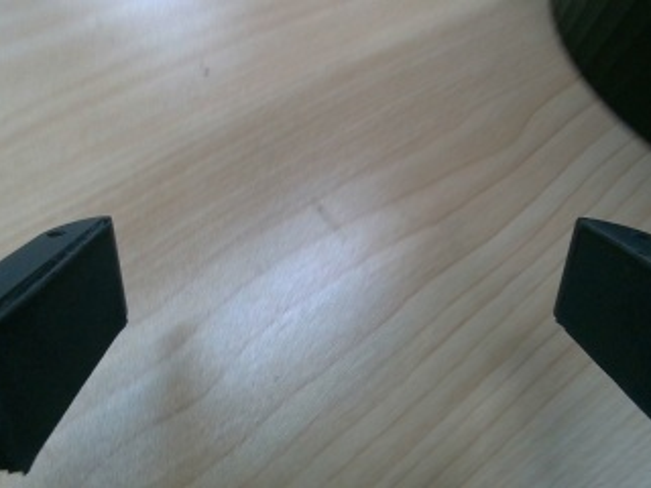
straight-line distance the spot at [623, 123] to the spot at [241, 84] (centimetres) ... 14.2
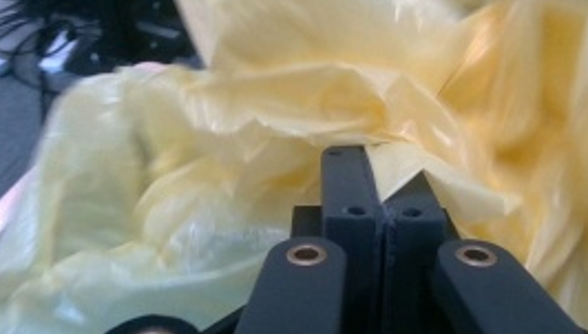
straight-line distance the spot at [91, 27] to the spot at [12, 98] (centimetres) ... 36.1
